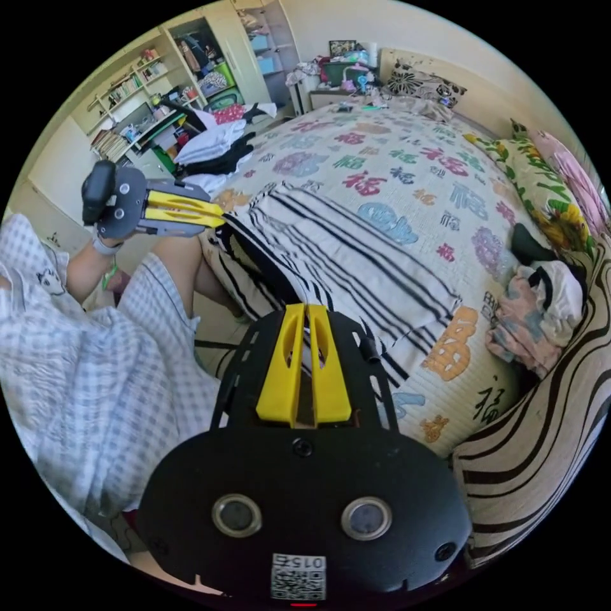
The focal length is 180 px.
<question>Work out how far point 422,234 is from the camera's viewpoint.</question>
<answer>12.1 inches.</answer>
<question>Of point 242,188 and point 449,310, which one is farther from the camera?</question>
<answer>Point 242,188.</answer>
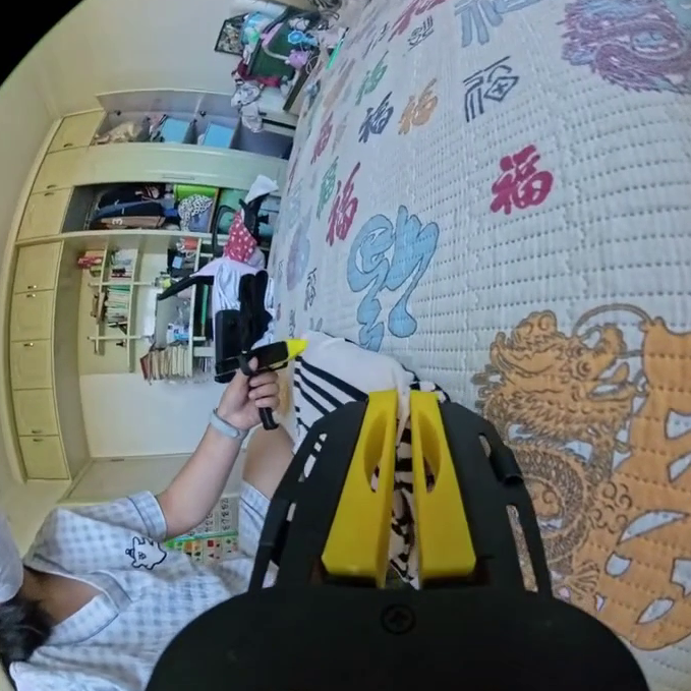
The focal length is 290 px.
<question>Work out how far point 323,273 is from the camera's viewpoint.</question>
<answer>15.7 inches.</answer>
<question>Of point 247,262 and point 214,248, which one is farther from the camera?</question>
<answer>Point 214,248.</answer>
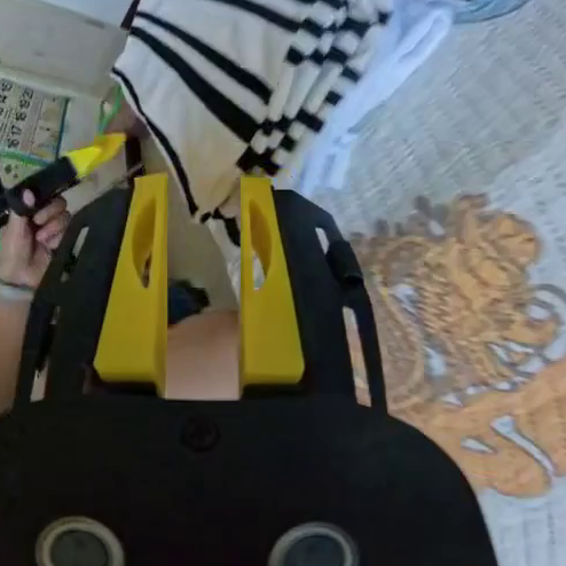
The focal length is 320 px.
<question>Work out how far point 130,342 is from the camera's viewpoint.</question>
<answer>2.6 inches.</answer>
